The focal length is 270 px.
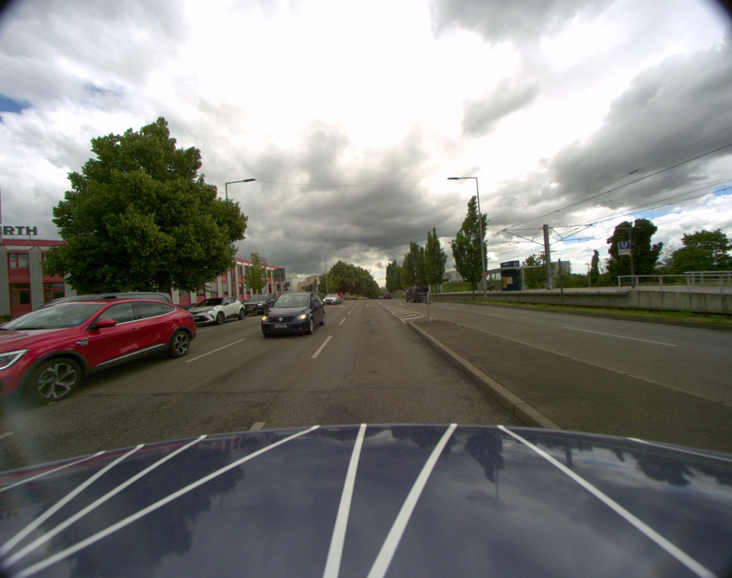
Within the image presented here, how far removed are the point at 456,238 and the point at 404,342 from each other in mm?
20712

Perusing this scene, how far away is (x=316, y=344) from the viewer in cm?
845

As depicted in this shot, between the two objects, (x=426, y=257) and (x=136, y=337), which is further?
(x=426, y=257)

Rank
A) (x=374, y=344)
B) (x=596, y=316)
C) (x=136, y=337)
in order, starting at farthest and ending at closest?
(x=596, y=316) > (x=374, y=344) > (x=136, y=337)

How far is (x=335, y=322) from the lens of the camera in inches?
553

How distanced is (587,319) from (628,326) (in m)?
2.09

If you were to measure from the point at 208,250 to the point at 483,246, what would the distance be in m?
21.1

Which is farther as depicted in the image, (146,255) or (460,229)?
(460,229)

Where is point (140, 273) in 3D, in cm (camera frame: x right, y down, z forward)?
(-1128, -75, 1331)

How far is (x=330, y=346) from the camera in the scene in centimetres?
799

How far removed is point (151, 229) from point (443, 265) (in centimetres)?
3210

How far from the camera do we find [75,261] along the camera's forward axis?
12.7 meters

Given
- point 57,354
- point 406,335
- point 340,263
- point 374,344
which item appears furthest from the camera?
point 340,263

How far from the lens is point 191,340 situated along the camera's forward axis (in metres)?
7.22

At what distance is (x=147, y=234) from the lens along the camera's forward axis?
39.3ft

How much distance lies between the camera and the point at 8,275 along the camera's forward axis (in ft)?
79.2

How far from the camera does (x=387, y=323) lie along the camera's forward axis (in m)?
12.8

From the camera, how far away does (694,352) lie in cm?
607

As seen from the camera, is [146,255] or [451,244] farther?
[451,244]

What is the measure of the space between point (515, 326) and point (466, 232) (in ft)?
58.0

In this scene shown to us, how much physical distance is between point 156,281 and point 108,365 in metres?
14.8

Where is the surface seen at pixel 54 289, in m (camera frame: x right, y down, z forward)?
(-30.07, 0.07, 25.62)

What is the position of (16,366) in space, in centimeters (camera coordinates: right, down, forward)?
(-491, 108, 371)
